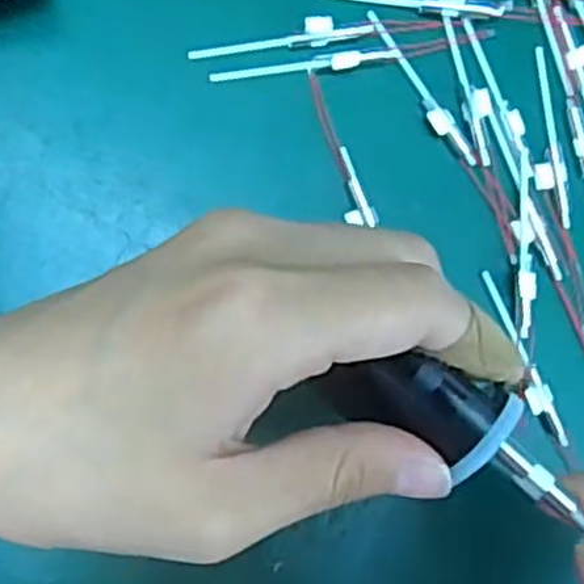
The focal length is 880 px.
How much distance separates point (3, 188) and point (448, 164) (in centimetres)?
14.0

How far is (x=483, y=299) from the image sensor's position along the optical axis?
283 millimetres

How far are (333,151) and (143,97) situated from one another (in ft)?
0.20

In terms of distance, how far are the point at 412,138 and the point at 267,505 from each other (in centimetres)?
14.5

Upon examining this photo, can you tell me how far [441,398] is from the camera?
0.19 meters

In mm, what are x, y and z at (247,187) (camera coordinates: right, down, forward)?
(-14, -34, 279)

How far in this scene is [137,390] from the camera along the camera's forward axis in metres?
0.17

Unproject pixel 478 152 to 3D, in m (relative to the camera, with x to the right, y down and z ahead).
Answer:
(0.060, -0.045, 0.282)

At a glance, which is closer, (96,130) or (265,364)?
(265,364)

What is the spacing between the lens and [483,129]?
0.28 metres

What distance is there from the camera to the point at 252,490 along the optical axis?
17.8 centimetres

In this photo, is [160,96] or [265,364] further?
[160,96]

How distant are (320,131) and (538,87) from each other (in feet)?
0.25

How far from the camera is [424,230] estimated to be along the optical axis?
0.923ft

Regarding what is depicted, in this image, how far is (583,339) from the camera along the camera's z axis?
0.28 m

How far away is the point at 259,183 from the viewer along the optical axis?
0.28 meters

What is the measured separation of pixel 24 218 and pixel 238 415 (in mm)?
132

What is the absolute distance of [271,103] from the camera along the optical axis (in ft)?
0.91

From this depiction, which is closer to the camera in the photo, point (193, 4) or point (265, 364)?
point (265, 364)

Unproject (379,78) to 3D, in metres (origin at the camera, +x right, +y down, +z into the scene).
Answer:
(0.029, -0.069, 0.282)

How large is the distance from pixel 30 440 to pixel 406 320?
0.08 meters
